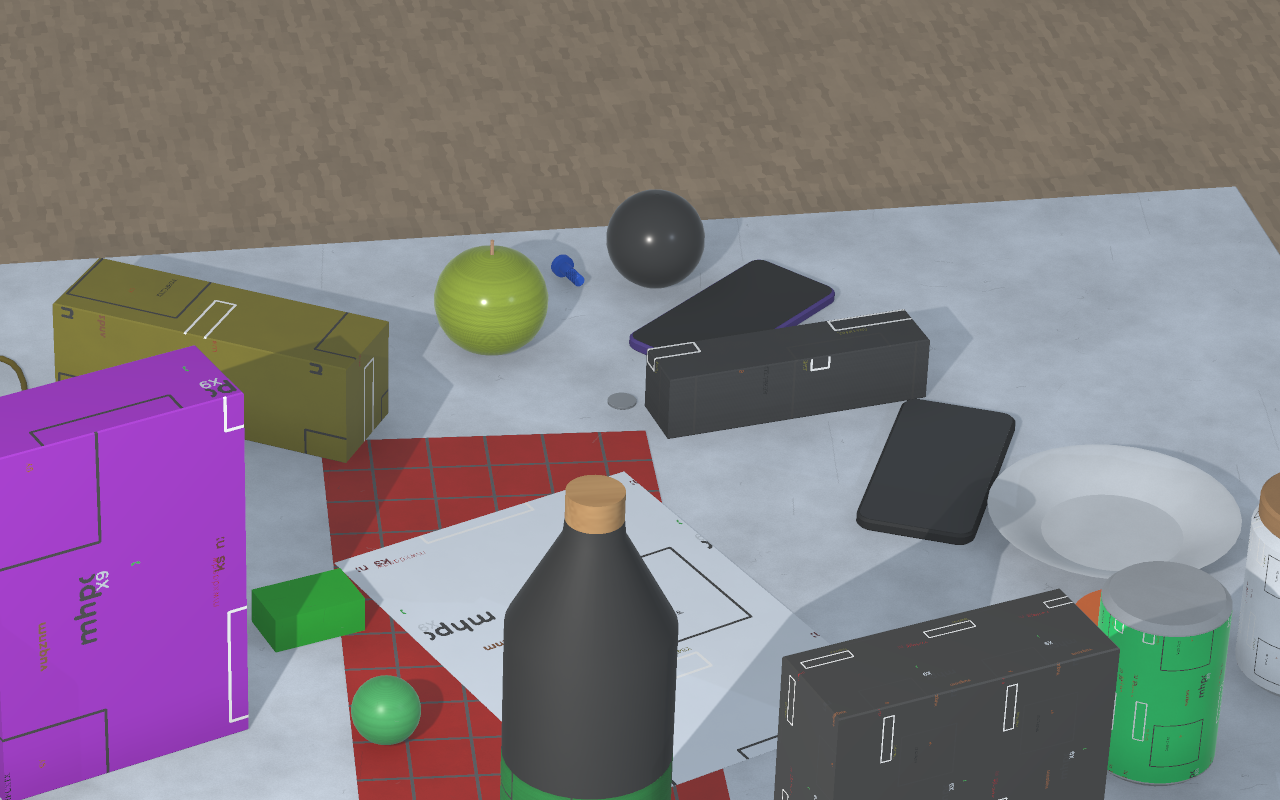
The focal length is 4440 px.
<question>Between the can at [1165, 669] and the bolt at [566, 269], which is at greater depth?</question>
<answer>the bolt</answer>
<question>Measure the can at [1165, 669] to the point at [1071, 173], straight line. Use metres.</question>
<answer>2.69m</answer>
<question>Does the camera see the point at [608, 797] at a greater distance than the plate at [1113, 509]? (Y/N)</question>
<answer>N</answer>
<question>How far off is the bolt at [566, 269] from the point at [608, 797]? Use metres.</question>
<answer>0.82m</answer>
